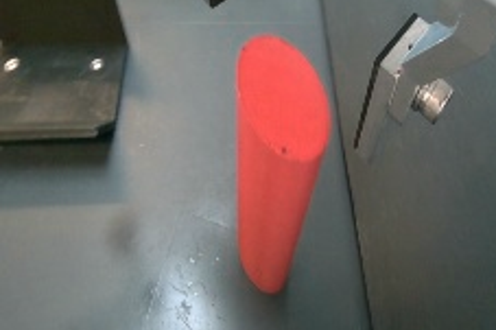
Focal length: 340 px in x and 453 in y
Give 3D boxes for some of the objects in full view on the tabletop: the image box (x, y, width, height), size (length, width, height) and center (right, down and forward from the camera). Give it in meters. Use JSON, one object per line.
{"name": "red oval cylinder", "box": [236, 35, 94, 258], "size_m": [0.051, 0.037, 0.152], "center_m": [0.013, 0.008, 0.210]}

